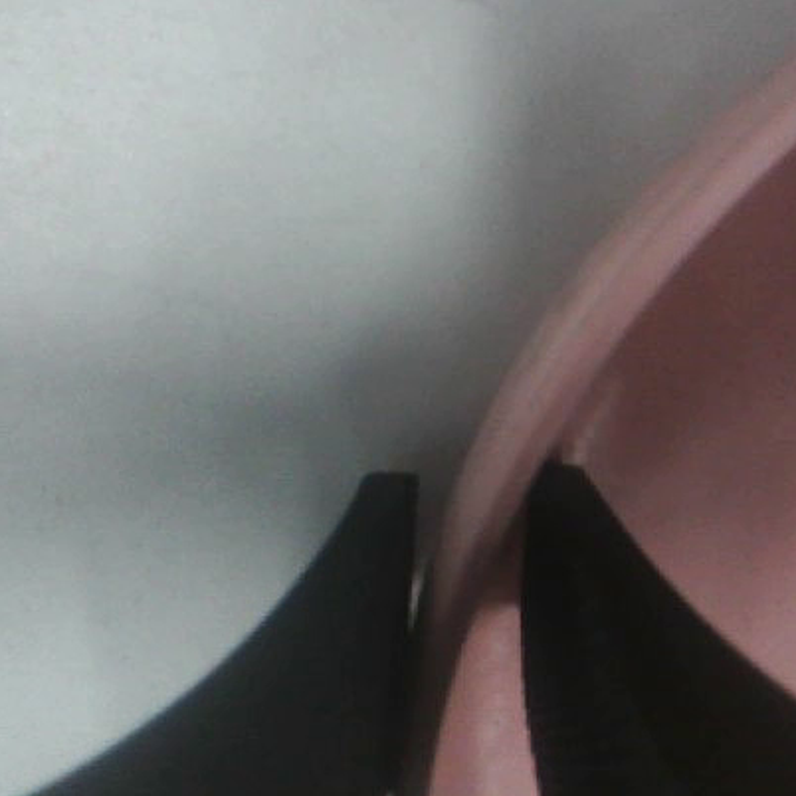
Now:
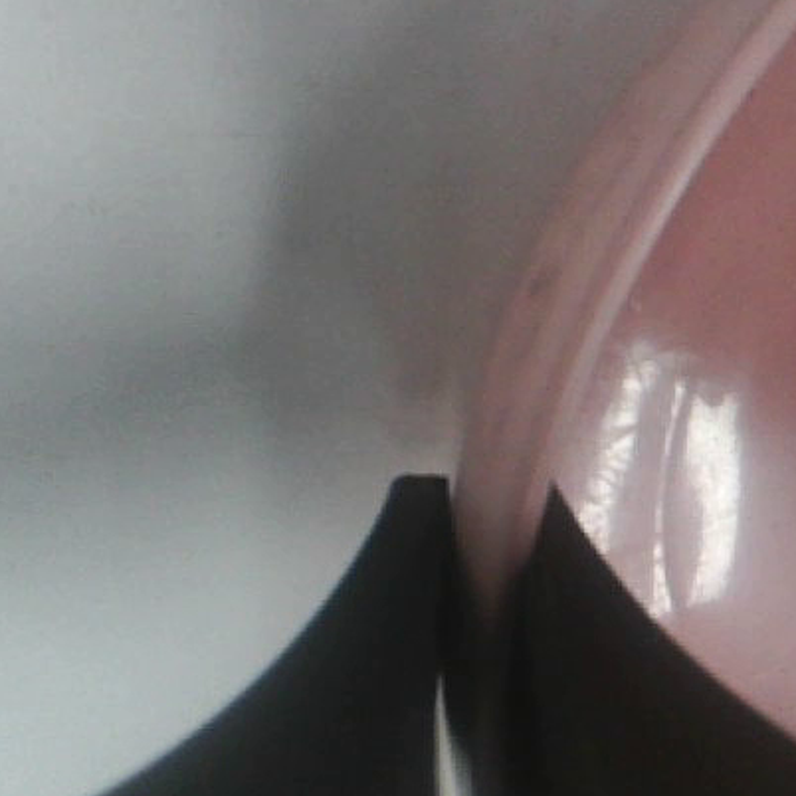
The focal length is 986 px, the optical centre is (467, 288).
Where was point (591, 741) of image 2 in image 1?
on the gripper
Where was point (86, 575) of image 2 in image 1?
[180, 686]
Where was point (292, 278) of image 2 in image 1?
[393, 381]
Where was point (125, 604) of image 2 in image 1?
hidden
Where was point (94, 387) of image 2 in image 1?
[184, 493]
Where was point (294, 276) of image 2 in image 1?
[396, 379]
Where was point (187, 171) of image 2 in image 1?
[277, 268]
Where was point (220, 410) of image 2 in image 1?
[318, 522]
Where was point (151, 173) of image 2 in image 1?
[239, 271]
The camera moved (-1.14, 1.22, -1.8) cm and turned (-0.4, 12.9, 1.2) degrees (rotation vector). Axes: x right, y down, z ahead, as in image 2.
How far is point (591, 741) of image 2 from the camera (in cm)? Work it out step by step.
In image 1: it moves with the camera, so can't triangulate
Depth ≈ 6.6 cm
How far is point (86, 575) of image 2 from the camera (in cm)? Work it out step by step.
In image 1: (180, 686)
Lens distortion: small
Corrected for the turn = (180, 686) rotated by (0.4, -12.9, -1.2) degrees = (-71, 725)
Shift in x = -71 - 86 = -157 px
Pixels from centre = -71 - 467 = -538 px
Depth = (focal length · move right - pixels from centre · move ahead) / shift = (986 · (-1.14) - (-538) · (-1.8)) / (-157) = (-1124.04 - 968.4) / (-157) = -2092.44 / (-157) = 13.3 cm
